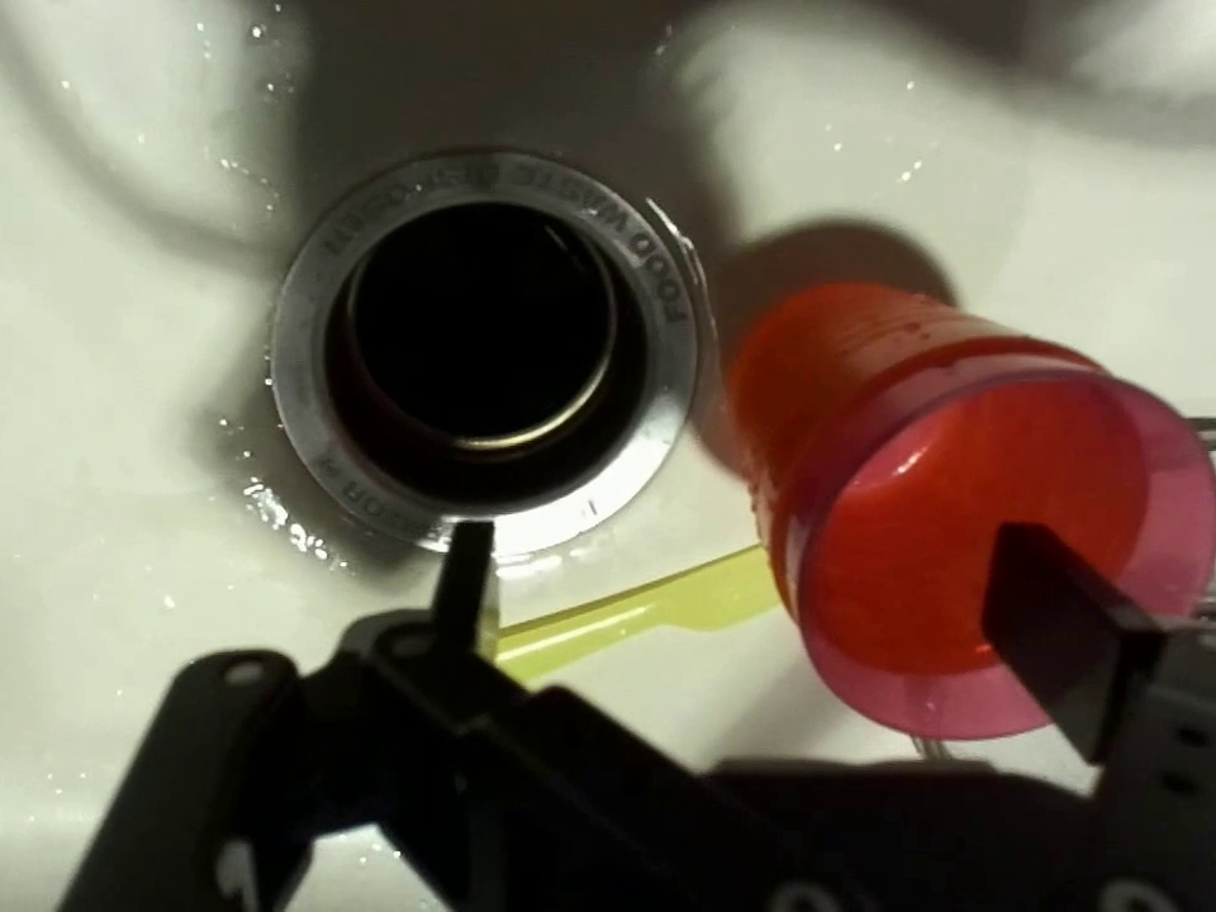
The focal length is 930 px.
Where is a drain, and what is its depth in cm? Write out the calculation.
Location: (484, 333)
Endpoints: (274, 339), (694, 363)
Size in pixels = sqrt((694 - 274)^2 + (363 - 339)^2) = 421 px
Physical size: about 11.1 cm
Distance = focal length * physical size / size in pixels = 930 * 11.1 / 421 = 24.5 cm
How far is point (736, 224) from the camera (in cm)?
23.9
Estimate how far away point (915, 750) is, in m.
0.315
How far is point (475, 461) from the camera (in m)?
0.267
